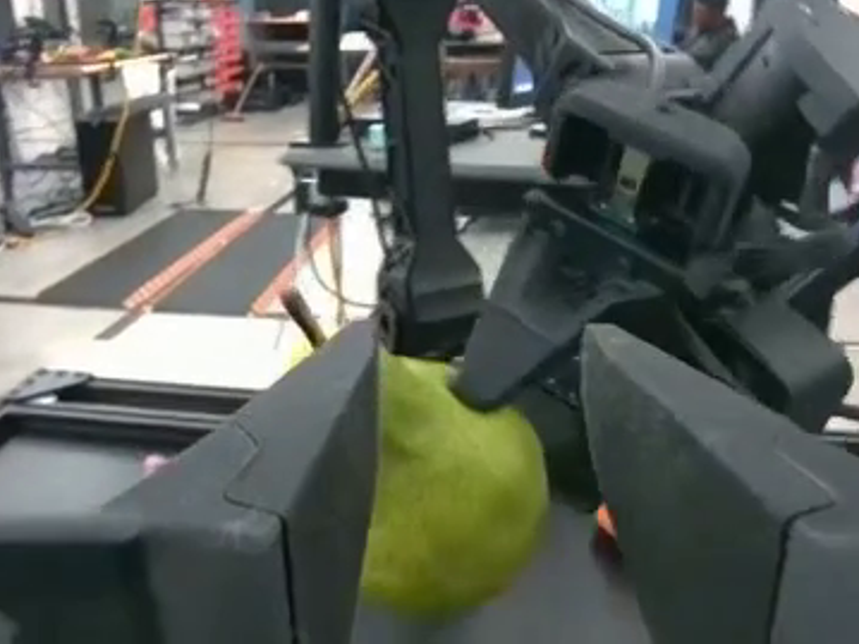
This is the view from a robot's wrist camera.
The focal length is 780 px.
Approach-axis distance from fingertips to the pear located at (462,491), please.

78 mm

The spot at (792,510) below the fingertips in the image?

yes

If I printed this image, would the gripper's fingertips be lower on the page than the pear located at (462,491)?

no

